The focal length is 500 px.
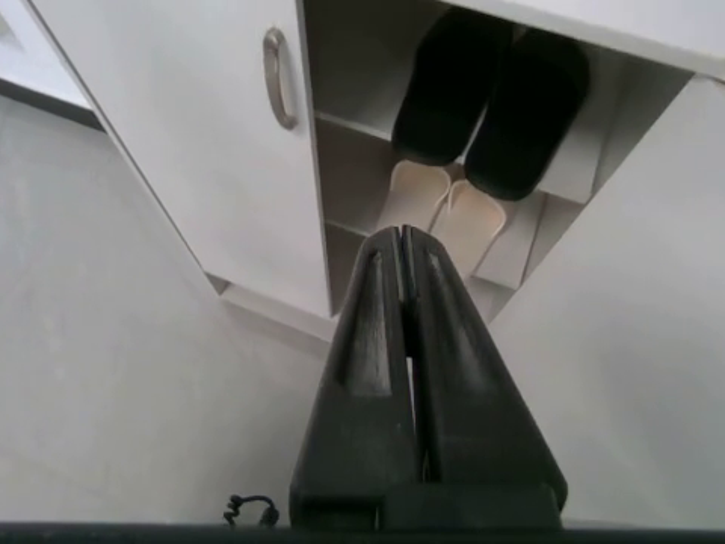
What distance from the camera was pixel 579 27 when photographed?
0.995 feet

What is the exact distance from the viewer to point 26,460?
3.365 ft

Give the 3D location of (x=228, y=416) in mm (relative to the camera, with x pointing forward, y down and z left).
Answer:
(1040, 304, 282)

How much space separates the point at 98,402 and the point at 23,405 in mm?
167

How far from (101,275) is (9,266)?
23.2cm

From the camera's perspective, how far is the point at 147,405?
3.455ft

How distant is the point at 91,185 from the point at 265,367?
2.183 feet

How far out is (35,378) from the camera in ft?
3.550

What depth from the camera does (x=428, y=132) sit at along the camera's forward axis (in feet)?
1.806

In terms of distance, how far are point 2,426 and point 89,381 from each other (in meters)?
0.200

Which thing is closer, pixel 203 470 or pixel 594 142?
pixel 594 142

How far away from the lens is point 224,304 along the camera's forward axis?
3.702ft

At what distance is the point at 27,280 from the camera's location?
45.58 inches

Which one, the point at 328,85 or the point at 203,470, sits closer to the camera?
the point at 328,85

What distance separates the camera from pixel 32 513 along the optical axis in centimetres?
95.2

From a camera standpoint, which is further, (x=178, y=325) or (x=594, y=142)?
(x=178, y=325)

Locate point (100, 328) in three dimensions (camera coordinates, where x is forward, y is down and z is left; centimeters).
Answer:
(110.7, 12.7, 58.9)
